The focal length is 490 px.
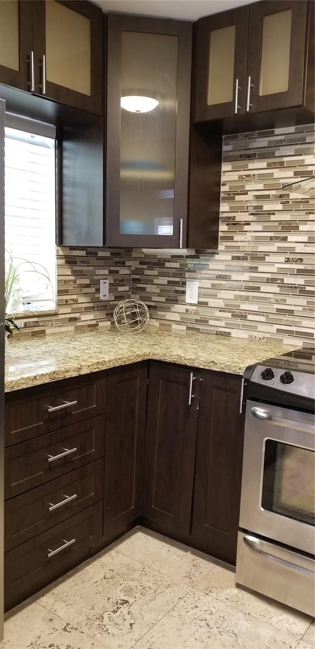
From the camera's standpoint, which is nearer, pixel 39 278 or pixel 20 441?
pixel 20 441

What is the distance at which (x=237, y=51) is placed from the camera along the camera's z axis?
7.10ft

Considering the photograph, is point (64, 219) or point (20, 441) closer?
point (20, 441)

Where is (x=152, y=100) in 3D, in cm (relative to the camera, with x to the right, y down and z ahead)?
(-2, -106, 232)

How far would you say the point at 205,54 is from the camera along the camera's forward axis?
7.47ft

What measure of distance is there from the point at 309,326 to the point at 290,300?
0.52ft

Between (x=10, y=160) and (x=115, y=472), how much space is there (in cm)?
151

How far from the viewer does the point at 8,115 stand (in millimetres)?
2213

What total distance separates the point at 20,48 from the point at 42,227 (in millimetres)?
818

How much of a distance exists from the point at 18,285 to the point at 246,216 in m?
1.20

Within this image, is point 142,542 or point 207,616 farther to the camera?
point 142,542

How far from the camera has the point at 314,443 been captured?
68.1 inches

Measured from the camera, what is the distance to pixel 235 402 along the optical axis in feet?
6.54

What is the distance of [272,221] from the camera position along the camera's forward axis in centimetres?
244

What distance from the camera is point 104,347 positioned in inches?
87.4

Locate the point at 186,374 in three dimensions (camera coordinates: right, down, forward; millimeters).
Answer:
(126, 218, 2129)

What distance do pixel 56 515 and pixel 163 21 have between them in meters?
2.22

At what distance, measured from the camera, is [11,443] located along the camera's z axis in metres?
1.67

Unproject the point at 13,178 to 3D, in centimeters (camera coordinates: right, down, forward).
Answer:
(-68, -69, 230)

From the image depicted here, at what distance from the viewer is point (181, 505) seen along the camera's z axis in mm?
2207

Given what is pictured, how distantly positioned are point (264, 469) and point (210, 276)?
1.14 meters
